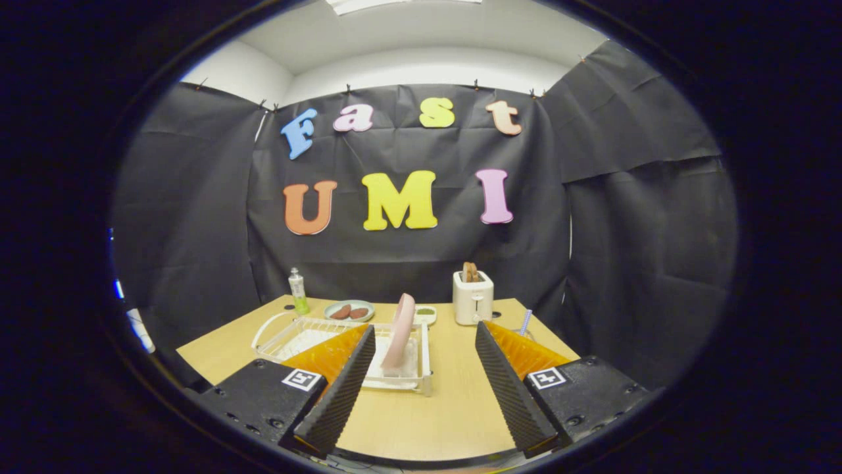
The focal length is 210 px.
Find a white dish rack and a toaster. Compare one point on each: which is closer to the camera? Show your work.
White dish rack: pixel (308, 331), depth ≈ 53.2 cm
Toaster: pixel (471, 293), depth ≈ 63.8 cm
Depths: 53.2 < 63.8
Closer: white dish rack
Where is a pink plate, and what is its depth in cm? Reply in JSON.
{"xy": [396, 357], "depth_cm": 31.8}
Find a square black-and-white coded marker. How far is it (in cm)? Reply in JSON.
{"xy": [544, 377], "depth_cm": 6.0}
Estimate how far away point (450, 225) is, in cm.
97.9
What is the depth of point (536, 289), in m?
0.974
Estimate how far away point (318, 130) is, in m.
0.906
